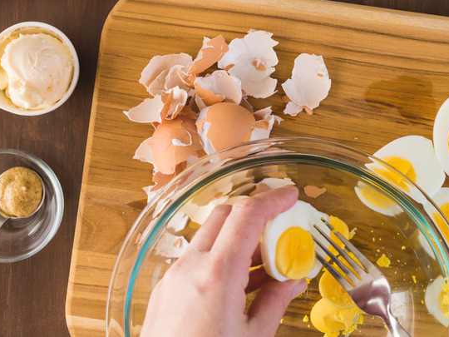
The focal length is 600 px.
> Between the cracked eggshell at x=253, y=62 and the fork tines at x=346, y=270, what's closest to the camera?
The fork tines
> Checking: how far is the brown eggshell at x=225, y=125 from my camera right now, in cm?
37.0 centimeters
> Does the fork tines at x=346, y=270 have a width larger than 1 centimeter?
Yes
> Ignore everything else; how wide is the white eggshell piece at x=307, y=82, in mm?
27 millimeters
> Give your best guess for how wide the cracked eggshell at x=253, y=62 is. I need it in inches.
1.5 inches
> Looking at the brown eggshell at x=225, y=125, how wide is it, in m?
0.036 meters
